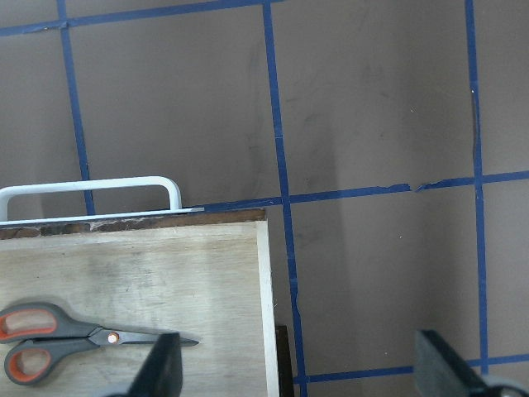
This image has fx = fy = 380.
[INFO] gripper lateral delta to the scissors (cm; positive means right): -20.8
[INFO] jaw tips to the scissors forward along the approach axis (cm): 19.4
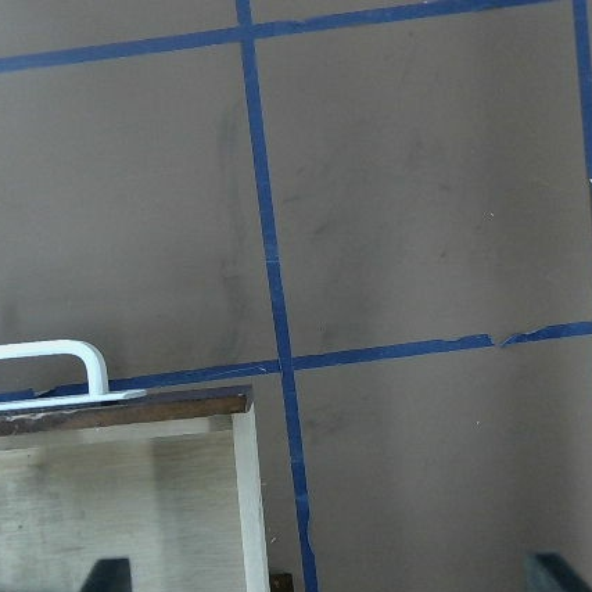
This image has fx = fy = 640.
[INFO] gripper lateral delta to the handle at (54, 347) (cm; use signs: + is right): -12.6
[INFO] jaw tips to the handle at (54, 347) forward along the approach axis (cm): 17.7
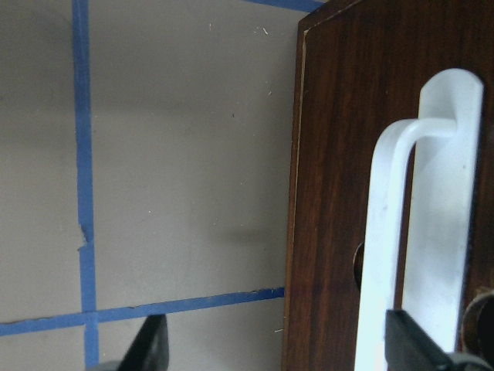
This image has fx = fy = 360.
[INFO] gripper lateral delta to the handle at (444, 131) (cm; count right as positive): +6.9
